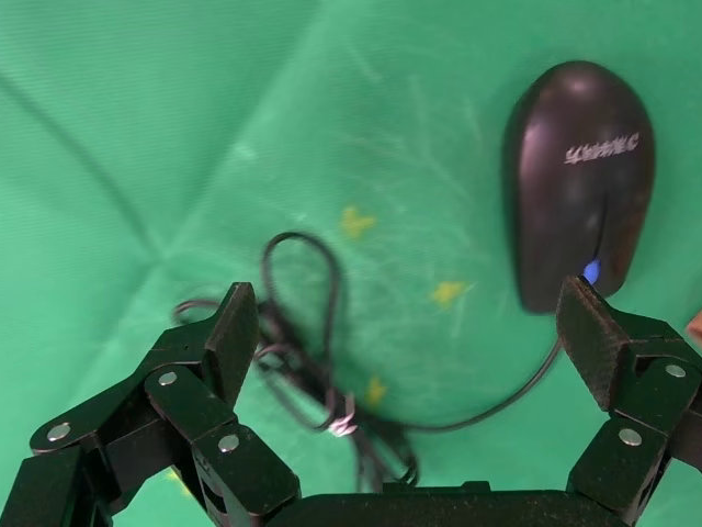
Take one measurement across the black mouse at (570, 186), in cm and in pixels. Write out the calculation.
Real span ≈ 5.8 cm
Edge pixels: (504, 188), (652, 184)
Span in pixels = √((652 − 504)² + (188 − 184)²) = 148 px
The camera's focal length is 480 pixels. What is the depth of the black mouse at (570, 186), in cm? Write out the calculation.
Distance = focal length × real span ÷ span in pixels = 480 × 5.8 ÷ 148 = 18.8 cm
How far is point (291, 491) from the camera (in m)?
0.07
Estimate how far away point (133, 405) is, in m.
0.10
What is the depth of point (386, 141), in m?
0.19
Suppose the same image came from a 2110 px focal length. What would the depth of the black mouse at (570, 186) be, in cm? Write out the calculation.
Distance = focal length × real span ÷ span in pixels = 2110 × 5.8 ÷ 148 = 82.7 cm
